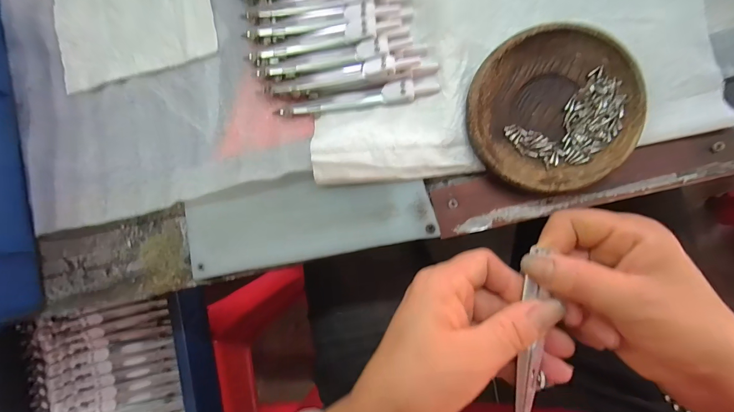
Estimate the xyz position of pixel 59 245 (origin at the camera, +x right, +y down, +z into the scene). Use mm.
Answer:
(-286, 37, 302)

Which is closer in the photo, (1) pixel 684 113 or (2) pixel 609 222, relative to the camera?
(2) pixel 609 222

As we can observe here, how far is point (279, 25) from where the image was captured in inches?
10.40

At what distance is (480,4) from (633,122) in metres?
0.134

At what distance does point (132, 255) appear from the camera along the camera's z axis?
0.939ft

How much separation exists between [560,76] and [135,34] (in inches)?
13.98

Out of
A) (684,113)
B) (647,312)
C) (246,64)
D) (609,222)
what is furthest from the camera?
(246,64)

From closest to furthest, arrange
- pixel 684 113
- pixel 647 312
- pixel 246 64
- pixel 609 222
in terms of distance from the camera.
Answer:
pixel 647 312
pixel 609 222
pixel 684 113
pixel 246 64

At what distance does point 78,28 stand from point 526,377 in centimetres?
45.5

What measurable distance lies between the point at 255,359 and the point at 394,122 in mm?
958

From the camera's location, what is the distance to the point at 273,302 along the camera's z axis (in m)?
0.596

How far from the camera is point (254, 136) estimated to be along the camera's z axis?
0.874ft

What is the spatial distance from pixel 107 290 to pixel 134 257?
41 millimetres

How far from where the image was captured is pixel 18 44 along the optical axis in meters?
0.309

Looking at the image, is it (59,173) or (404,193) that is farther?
(59,173)

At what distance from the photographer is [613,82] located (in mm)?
221

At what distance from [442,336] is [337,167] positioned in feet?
0.444

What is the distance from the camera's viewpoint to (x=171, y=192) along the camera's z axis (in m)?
0.269

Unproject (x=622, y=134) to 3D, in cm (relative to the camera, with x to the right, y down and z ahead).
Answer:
(17.3, -4.8, 21.9)

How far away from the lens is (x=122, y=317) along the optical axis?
0.401 m

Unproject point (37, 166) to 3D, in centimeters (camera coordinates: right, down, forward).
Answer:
(-29.6, -3.6, 29.2)

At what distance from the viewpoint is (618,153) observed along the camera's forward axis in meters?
0.217
